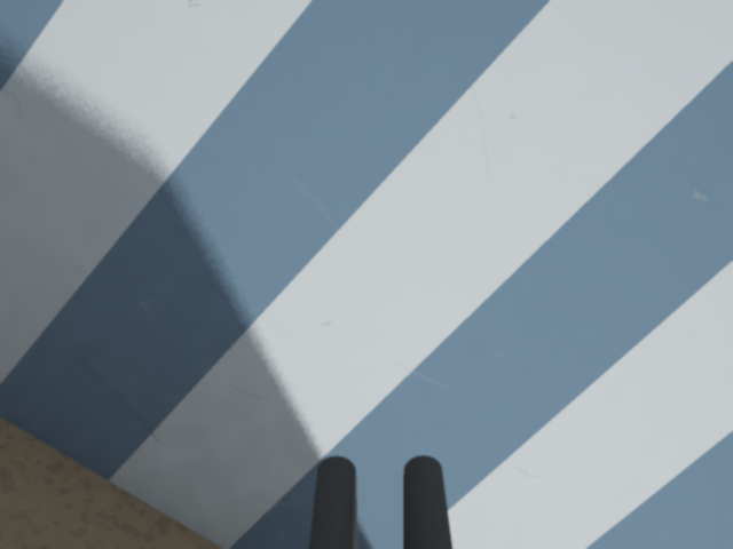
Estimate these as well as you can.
I want to know how far the surface at (671, 30) is from the surface at (365, 134). [millimetres]
It comes to 53 mm.
I want to know how far the surface at (184, 515) is from the surface at (364, 530). [millimetres]
It comes to 39 mm.
I want to know how far the surface at (404, 136) is from the surface at (182, 232). [millimetres]
It comes to 44 mm.
